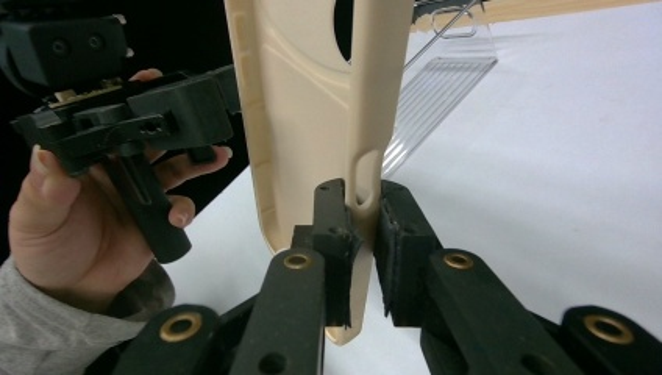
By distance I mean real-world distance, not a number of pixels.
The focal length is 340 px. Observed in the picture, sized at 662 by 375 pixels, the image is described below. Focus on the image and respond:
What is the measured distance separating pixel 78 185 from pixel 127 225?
64 millimetres

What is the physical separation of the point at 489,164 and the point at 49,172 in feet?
0.922

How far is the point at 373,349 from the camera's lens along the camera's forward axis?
21.7 cm

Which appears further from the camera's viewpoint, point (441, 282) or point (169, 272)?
point (169, 272)

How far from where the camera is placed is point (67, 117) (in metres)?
0.165

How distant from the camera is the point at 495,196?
0.799ft

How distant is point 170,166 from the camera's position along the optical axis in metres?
0.229

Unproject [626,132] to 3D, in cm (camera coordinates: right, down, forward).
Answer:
(19.4, -3.6, 22.1)

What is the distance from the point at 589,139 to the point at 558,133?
0.070 ft

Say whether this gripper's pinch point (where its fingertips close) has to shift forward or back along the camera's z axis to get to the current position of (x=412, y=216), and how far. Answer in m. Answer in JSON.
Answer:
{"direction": "back", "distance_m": 0.030}

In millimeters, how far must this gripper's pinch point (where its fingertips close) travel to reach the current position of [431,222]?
163

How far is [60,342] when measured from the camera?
0.230 meters

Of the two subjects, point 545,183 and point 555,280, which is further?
point 545,183

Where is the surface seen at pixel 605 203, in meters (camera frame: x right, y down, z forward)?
(0.162, 0.010, 0.198)

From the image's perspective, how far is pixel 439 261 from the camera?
70mm

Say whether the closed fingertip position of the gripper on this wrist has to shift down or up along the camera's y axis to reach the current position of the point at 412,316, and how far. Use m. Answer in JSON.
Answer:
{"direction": "down", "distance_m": 0.024}

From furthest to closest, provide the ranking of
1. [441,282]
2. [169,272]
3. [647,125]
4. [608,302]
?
[169,272] > [647,125] > [608,302] > [441,282]

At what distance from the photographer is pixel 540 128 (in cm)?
26.1

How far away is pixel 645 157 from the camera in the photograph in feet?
0.668

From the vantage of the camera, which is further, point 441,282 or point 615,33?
point 615,33

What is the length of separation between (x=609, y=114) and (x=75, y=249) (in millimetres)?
367

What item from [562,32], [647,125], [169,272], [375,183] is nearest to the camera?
[375,183]

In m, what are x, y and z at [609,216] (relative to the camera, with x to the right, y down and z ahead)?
(0.160, 0.017, 0.192)

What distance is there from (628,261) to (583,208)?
39 mm

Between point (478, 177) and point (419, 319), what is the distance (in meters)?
0.210

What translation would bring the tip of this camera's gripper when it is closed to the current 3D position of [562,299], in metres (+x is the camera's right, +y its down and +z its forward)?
(0.114, 0.053, 0.066)

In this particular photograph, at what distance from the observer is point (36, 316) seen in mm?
219
